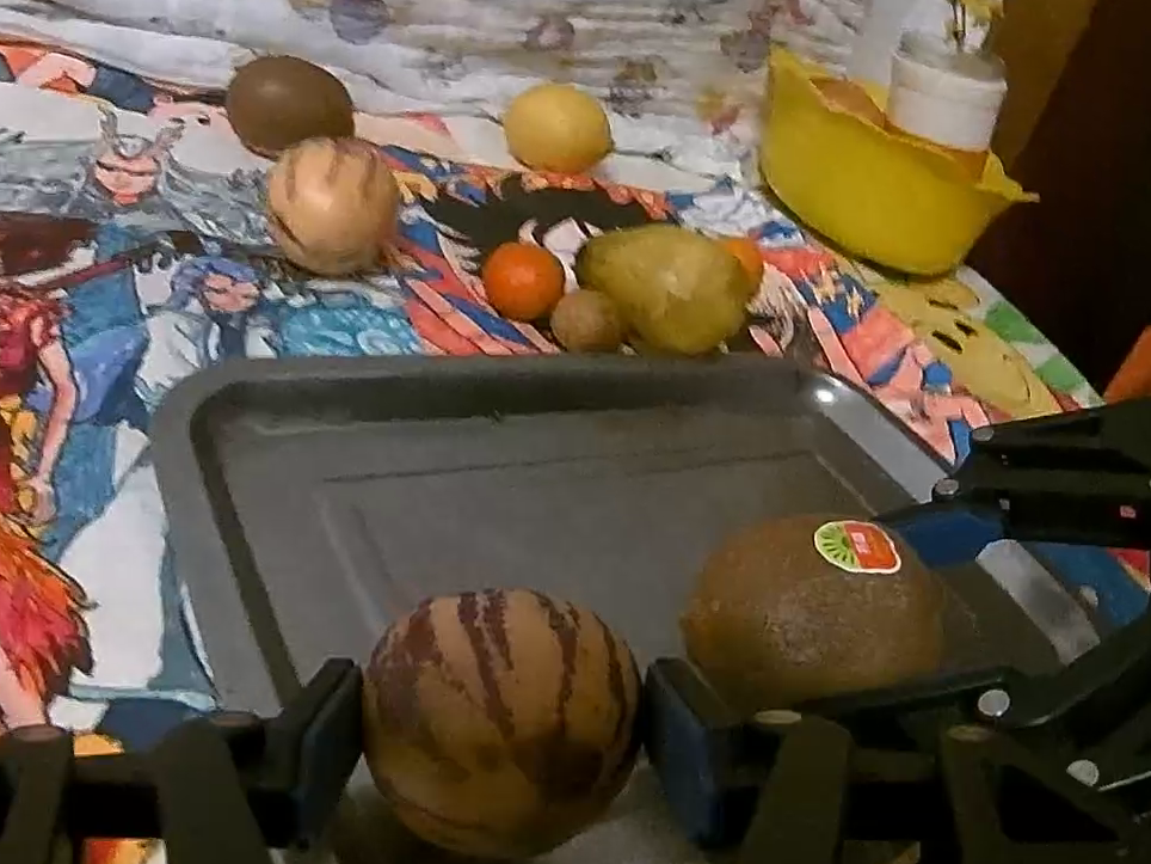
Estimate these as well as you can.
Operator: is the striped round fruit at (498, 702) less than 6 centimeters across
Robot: Yep.
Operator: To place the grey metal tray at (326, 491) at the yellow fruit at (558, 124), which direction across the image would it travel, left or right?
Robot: Right.
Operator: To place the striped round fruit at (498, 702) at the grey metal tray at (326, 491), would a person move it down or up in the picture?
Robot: Up.
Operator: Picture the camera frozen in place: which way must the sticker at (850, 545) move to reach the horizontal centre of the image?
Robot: Left.
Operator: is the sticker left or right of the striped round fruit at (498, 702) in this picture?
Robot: Right.
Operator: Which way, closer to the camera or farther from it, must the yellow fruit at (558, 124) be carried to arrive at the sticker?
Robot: Closer.
